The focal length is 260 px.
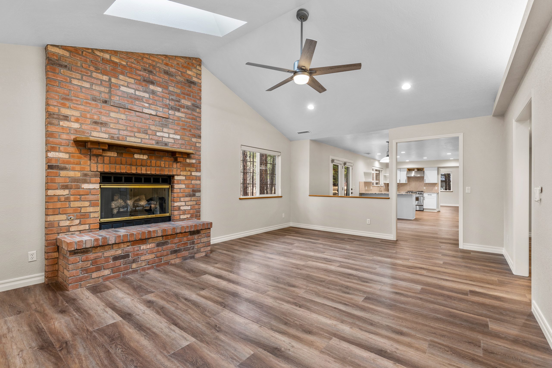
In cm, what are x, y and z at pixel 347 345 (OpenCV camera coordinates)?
(49, 110, 179)

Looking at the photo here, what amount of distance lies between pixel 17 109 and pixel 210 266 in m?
2.75

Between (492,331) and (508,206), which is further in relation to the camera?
(508,206)

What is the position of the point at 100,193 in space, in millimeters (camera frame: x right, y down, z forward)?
(-2216, 125, 3295)

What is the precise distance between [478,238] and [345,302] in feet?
11.2

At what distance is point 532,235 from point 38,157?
16.2ft

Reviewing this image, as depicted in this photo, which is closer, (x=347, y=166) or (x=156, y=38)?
(x=156, y=38)

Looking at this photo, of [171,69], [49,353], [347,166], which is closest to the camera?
[49,353]

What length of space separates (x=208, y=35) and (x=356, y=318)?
3.69m

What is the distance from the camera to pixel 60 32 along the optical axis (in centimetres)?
271

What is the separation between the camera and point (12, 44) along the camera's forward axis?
9.06ft

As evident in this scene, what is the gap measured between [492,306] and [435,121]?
341cm

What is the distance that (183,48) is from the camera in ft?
12.5

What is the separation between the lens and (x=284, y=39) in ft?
11.6

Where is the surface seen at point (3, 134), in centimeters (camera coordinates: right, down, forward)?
(-280, -51, 268)

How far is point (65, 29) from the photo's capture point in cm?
268

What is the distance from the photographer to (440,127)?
4754mm

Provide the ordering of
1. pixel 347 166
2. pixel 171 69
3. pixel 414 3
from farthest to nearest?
pixel 347 166
pixel 171 69
pixel 414 3

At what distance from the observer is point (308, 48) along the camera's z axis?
256 centimetres

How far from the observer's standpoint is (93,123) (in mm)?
3203

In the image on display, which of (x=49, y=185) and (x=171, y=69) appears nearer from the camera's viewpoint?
(x=49, y=185)

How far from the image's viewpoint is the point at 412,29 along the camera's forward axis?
293 centimetres

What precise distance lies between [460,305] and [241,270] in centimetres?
231
